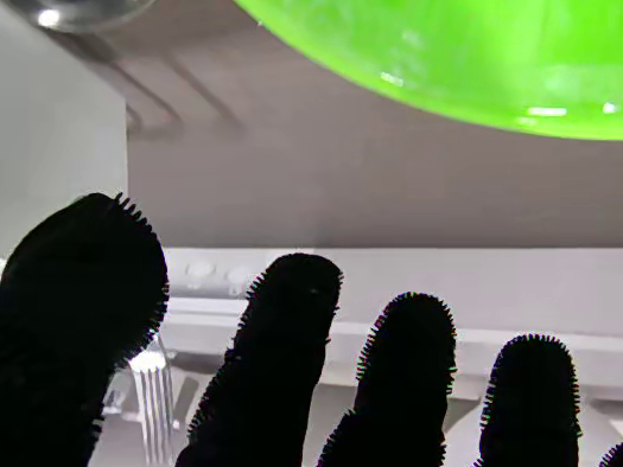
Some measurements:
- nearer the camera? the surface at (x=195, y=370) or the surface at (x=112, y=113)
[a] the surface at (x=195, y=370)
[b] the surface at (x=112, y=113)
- [b]
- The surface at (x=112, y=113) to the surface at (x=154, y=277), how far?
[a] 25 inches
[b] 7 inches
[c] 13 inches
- [b]
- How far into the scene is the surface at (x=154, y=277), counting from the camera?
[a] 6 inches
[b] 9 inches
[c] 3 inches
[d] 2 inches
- [c]
